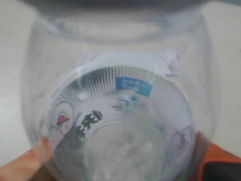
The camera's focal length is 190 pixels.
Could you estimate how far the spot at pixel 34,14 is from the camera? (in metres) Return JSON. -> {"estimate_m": 0.513}
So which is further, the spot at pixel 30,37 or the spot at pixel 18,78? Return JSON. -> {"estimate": "spot at pixel 30,37"}
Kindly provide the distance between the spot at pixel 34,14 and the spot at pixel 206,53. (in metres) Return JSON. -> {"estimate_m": 0.455}
